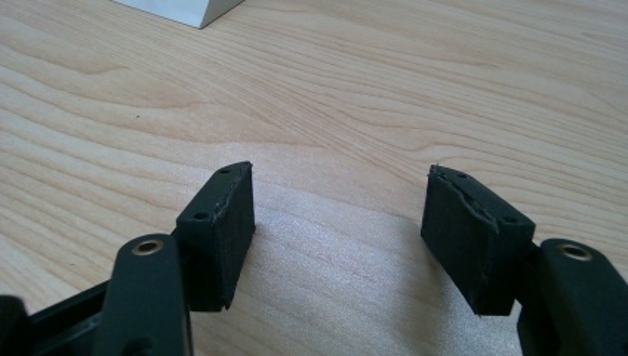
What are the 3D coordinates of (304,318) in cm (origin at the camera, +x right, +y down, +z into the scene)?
(-0.3, 3.9, 8.9)

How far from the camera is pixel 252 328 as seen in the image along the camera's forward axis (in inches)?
3.44

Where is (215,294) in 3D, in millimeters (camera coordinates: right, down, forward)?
(-21, 25, 68)

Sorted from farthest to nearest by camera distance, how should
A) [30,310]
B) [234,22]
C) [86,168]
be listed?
1. [234,22]
2. [86,168]
3. [30,310]

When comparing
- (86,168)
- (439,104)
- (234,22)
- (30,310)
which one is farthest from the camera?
(234,22)

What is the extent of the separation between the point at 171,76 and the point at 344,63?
8.5cm

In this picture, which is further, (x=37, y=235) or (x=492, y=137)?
(x=492, y=137)

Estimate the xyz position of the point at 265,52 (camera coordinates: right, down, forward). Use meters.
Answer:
(-0.025, -0.066, 0.169)

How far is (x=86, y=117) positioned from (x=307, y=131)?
94 millimetres

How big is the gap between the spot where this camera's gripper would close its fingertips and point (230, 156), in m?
0.045

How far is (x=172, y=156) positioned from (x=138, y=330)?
3.50 inches

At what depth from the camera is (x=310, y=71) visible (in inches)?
6.26

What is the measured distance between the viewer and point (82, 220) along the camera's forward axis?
0.106 metres

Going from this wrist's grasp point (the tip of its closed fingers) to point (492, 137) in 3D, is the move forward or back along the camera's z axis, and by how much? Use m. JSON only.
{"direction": "forward", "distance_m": 0.023}

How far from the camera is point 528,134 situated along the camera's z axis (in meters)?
0.136

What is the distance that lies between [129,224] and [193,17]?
13.3cm

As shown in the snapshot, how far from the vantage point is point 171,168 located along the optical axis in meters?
0.120

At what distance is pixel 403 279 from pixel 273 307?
0.039m

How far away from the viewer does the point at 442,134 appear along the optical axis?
0.443 feet

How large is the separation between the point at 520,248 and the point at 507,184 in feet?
0.206

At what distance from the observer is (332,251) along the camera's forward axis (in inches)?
4.00

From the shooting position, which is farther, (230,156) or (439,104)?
(439,104)

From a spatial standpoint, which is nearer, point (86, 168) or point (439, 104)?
point (86, 168)

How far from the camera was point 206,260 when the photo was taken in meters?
0.066

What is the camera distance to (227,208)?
70mm

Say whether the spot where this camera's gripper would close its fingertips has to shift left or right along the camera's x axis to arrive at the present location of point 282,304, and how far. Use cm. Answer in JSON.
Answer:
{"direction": "left", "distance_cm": 1.8}

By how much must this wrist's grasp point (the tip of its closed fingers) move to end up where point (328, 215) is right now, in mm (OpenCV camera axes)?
(-4, 6, -3)
